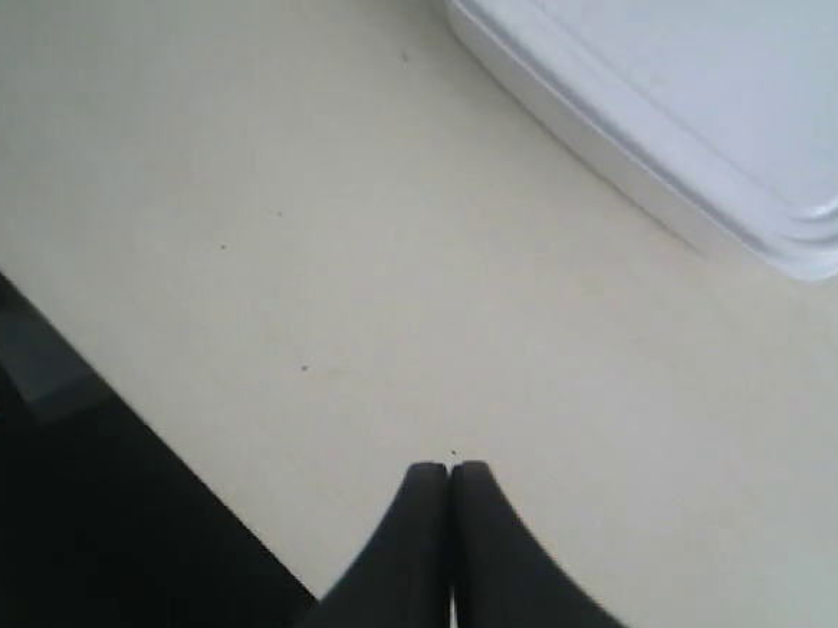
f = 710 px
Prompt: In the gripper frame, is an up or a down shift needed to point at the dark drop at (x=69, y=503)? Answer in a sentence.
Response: In gripper coordinates, the vertical direction toward the dark drop at (x=69, y=503) is down.

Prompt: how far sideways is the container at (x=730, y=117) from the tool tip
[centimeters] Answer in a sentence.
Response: Lining my fingers up with the container at (x=730, y=117) takes a sideways move of 9.0 cm to the right.

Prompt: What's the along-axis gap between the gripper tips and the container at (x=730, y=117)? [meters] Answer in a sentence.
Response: The approach depth from the fingertips to the container at (x=730, y=117) is about 0.128 m.

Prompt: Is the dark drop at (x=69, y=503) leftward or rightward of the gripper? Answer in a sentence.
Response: To bring the tool in line with the dark drop at (x=69, y=503), nudge it left.

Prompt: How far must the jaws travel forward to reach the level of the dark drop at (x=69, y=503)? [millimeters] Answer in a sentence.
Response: Only counting the approach direction, the dark drop at (x=69, y=503) is forward of the fingertip plane by 177 mm.

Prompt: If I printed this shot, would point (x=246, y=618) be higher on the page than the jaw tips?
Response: No.

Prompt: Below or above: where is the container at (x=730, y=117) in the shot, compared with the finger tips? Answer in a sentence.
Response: In the shot, the container at (x=730, y=117) is above the finger tips.

